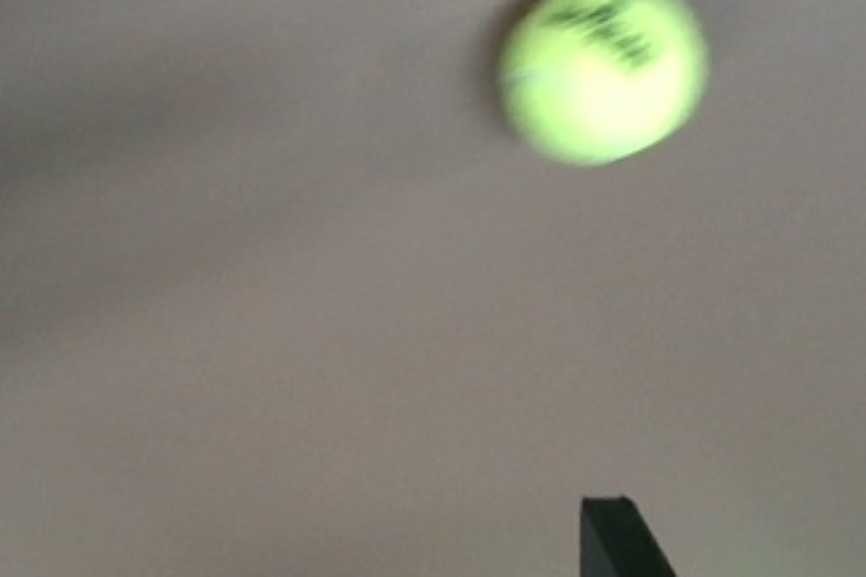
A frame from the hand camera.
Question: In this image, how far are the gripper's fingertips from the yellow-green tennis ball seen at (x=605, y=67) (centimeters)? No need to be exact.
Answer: I'd put it at 24 cm.

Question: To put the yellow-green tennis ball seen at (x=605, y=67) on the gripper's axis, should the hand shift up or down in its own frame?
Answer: Move up.

